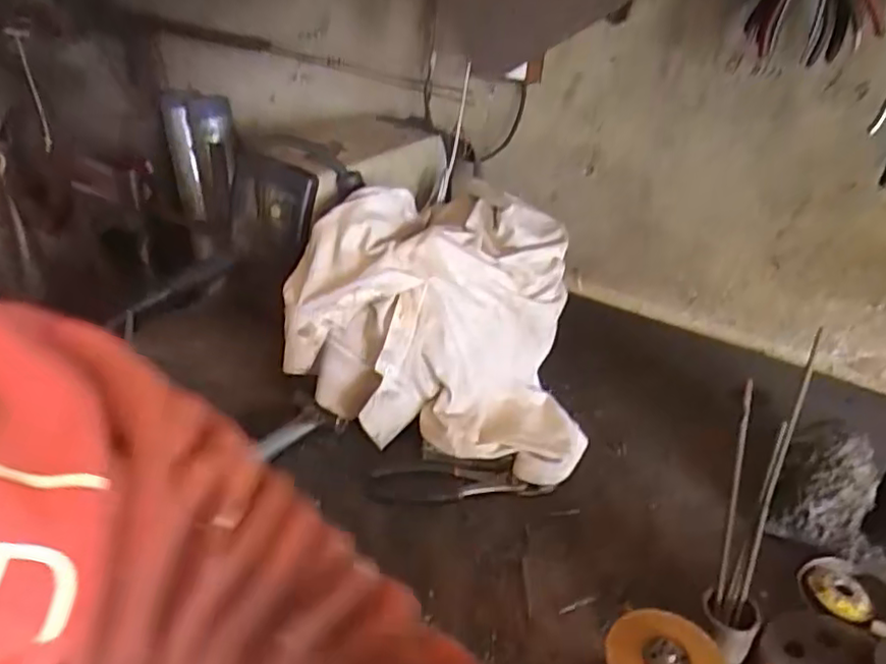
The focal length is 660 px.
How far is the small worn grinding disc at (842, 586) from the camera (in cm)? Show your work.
Endpoints: (813, 558), (859, 624)
Physical span ~ 7.2 cm
Span in pixels = sqrt((859 - 813)**2 + (624 - 558)**2) = 80 px
Depth = focal length * physical span / span in pixels = 660 * 7.2 / 80 = 59.4 cm
